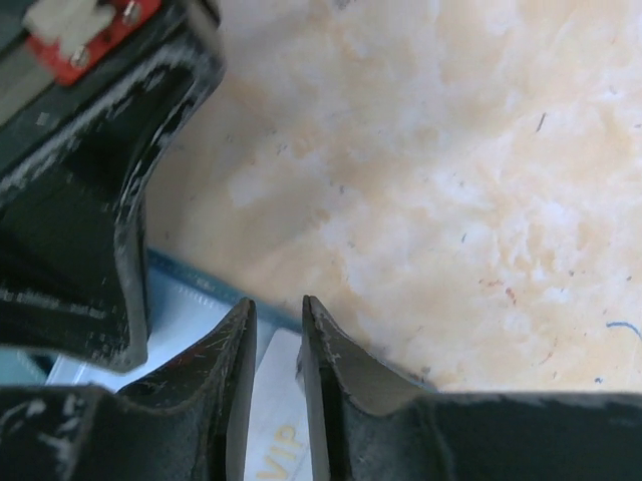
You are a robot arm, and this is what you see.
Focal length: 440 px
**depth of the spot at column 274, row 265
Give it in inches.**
6.7

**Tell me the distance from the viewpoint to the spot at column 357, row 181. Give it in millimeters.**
170

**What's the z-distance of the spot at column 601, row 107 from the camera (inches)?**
7.2

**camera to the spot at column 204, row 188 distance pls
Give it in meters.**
0.160

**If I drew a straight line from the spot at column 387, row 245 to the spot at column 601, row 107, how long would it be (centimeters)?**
10.4

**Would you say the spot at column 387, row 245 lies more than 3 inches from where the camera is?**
Yes

